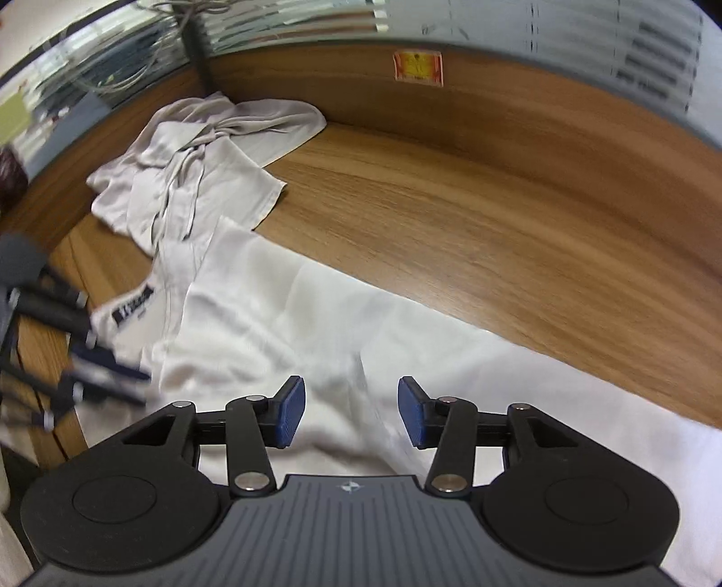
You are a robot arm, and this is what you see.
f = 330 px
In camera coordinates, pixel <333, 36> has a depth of 356 mm.
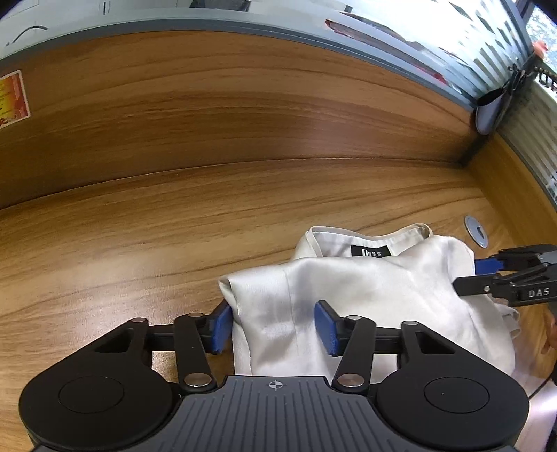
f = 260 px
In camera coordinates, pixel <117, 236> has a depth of 166 mm.
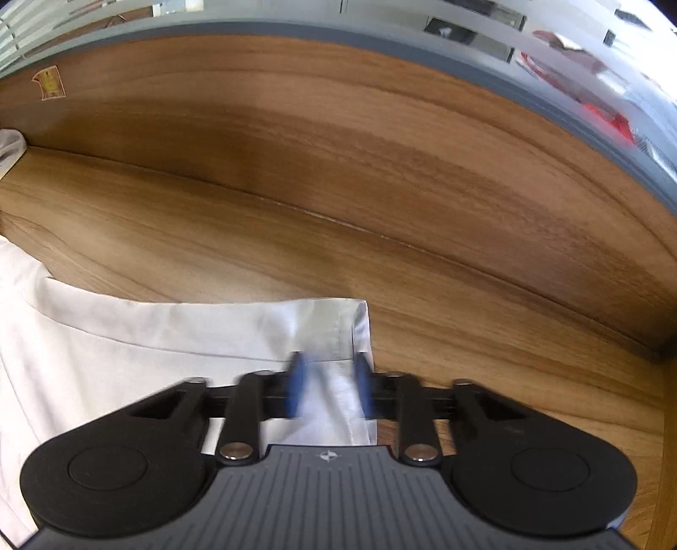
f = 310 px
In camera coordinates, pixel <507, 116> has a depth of 120 mm.
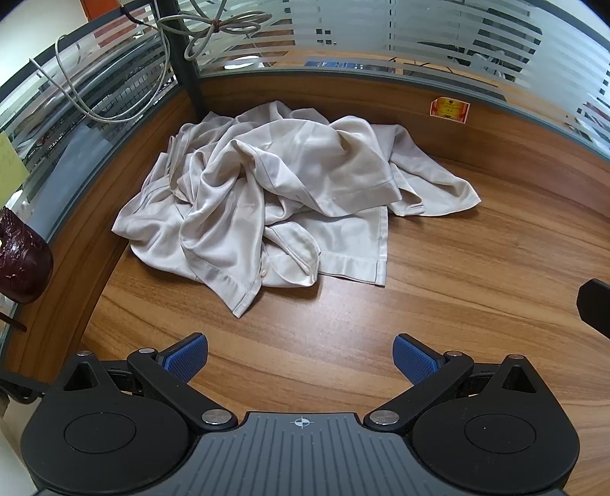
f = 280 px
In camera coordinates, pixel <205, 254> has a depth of 357 mm.
